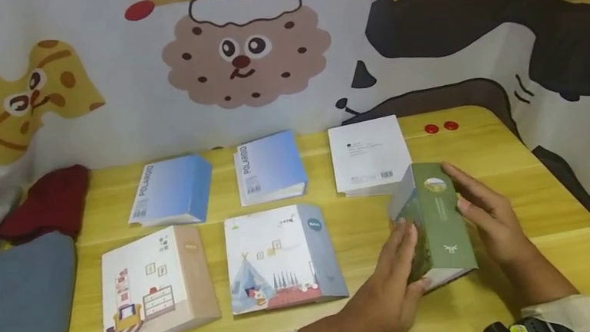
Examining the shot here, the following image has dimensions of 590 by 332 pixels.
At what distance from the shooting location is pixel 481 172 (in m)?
0.707

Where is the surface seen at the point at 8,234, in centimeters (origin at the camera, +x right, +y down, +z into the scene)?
(-50.0, 13.2, 59.9)

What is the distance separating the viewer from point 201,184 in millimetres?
680

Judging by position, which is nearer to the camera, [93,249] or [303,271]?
[303,271]

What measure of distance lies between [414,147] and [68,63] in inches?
25.60

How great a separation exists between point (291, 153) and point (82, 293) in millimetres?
435

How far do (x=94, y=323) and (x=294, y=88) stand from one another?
1.729ft

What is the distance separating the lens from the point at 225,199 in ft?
2.208

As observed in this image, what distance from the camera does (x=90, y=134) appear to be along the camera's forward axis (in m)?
0.626

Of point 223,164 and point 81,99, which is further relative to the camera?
point 223,164

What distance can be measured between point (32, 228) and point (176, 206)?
0.840ft

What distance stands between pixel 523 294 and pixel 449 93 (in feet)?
1.508

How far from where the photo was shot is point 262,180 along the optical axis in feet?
2.180

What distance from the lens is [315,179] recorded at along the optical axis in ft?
2.298

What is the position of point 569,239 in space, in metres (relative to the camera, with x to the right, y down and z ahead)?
(0.424, 0.126, 0.582)

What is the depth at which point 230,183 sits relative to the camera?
69.6 centimetres

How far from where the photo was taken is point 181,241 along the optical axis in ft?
1.897

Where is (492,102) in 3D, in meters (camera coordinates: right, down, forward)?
(0.417, -0.149, 0.786)

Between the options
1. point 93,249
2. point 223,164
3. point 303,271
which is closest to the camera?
point 303,271

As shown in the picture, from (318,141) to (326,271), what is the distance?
13.12 inches

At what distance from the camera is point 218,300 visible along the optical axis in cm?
53.6

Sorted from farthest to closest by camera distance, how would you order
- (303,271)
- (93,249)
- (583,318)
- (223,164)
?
(223,164)
(93,249)
(303,271)
(583,318)

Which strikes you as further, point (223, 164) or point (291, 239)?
point (223, 164)
